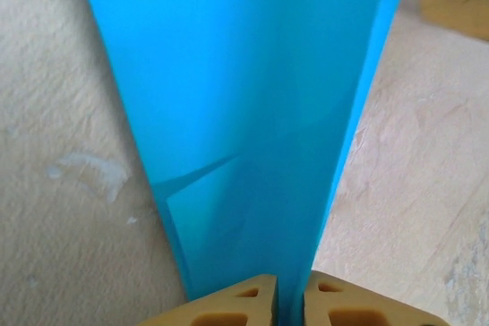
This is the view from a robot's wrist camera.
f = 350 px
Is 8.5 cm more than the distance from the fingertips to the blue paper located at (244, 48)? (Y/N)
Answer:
Y
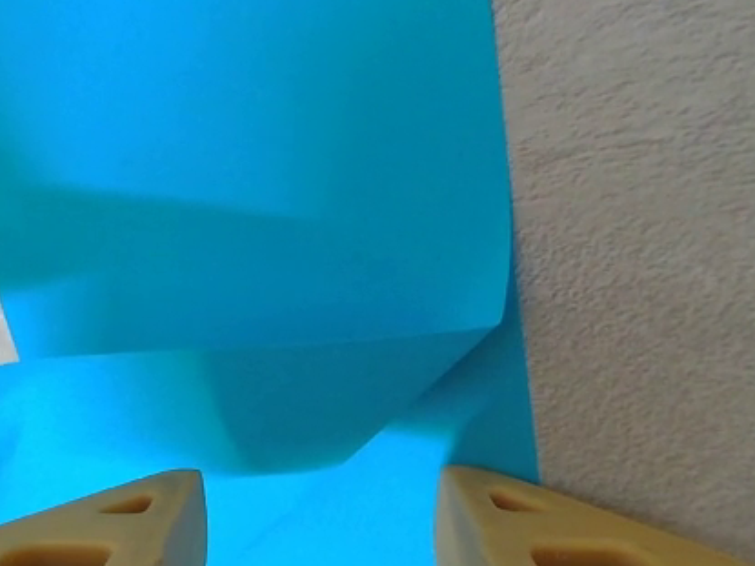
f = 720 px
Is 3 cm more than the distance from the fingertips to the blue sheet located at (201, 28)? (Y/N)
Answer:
N
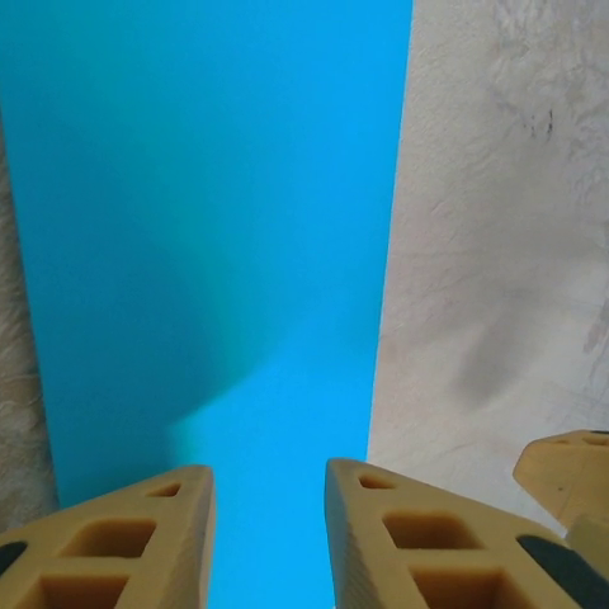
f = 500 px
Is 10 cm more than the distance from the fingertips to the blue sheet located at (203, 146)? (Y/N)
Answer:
Y
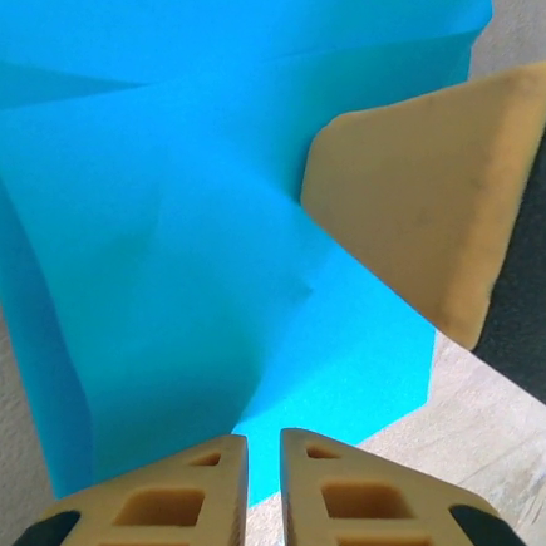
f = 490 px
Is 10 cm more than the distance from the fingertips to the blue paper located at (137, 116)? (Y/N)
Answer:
Y
